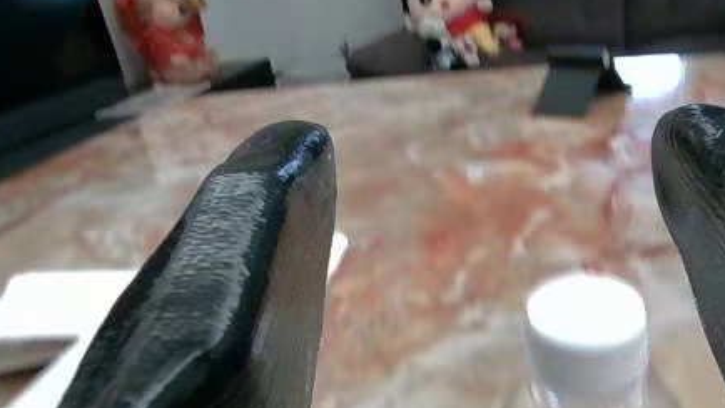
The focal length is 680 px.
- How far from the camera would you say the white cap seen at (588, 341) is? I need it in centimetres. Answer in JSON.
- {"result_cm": 16.1}
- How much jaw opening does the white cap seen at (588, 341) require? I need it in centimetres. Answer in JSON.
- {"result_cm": 2.9}
